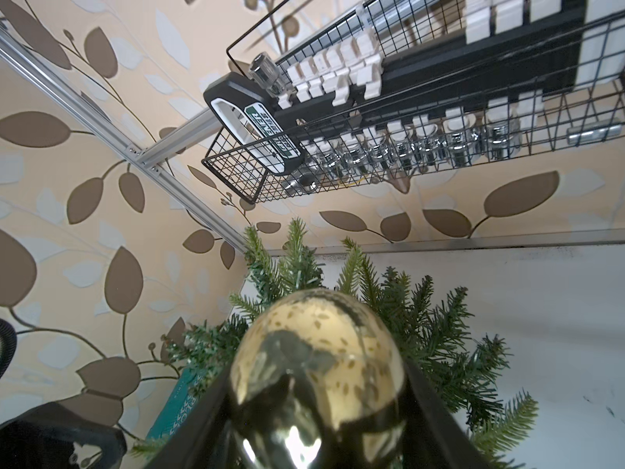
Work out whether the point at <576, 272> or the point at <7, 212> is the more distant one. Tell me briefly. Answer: The point at <7, 212>, I'd say.
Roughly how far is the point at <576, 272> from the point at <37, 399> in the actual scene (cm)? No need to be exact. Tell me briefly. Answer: approx 100 centimeters
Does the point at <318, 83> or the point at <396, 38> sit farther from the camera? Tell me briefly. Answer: The more distant is the point at <396, 38>.
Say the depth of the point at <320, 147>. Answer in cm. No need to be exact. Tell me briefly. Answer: Around 28 centimeters.
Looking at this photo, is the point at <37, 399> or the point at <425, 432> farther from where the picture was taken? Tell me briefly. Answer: The point at <37, 399> is deeper.
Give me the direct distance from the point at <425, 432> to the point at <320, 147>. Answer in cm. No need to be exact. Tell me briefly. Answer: Around 25 centimeters, point to point.
